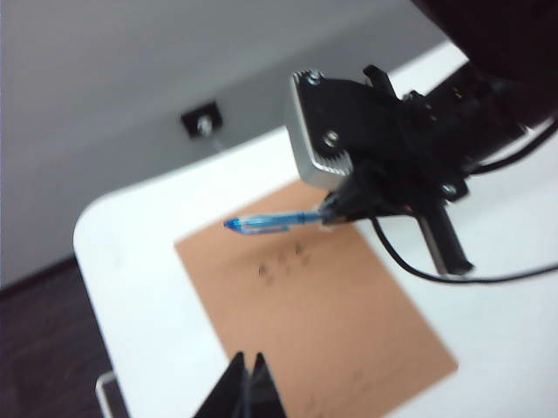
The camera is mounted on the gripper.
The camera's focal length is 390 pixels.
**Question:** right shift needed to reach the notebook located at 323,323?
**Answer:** yep

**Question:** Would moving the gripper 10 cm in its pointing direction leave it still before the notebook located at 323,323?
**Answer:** yep

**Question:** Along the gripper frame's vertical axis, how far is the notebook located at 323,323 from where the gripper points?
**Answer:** down 19.8 cm

